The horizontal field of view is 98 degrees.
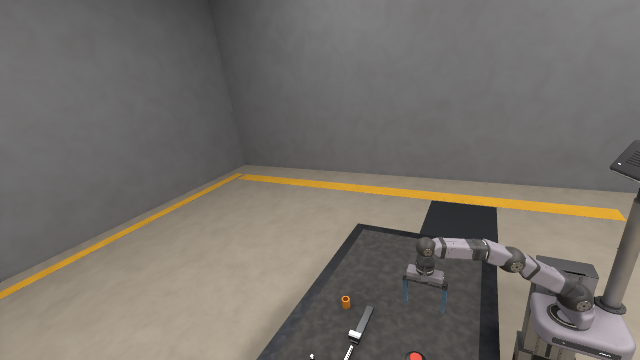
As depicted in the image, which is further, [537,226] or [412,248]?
[537,226]

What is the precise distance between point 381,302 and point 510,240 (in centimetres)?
255.4

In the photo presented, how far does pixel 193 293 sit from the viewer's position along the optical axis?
3.09 metres

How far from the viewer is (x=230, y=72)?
6542mm

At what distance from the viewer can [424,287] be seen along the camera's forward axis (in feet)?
5.35

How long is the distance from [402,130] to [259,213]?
9.680 feet

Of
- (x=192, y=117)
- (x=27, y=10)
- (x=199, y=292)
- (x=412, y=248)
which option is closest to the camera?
(x=412, y=248)

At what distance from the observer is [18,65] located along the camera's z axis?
3712 millimetres

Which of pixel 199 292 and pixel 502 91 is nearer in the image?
pixel 199 292

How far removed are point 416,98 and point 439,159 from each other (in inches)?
45.46

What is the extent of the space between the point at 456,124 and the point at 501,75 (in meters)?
0.91

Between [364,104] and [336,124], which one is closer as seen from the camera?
[364,104]

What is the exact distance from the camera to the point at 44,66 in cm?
393.1

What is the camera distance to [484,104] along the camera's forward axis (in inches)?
171.98

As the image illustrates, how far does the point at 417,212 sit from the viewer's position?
4.13 m

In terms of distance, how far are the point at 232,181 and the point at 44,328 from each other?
12.736 ft

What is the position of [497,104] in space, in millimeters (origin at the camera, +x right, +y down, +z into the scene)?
(2713, -1154, 4287)

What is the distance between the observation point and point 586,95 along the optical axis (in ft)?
12.37

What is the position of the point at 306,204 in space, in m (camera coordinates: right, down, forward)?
(-0.232, 0.420, 4.812)

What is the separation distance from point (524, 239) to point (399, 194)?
184.7cm

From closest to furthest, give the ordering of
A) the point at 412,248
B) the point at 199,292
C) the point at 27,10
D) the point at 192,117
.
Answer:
1. the point at 412,248
2. the point at 199,292
3. the point at 27,10
4. the point at 192,117

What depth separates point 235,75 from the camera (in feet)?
21.34

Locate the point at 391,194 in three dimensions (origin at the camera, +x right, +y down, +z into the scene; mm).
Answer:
(1214, 246, 4763)
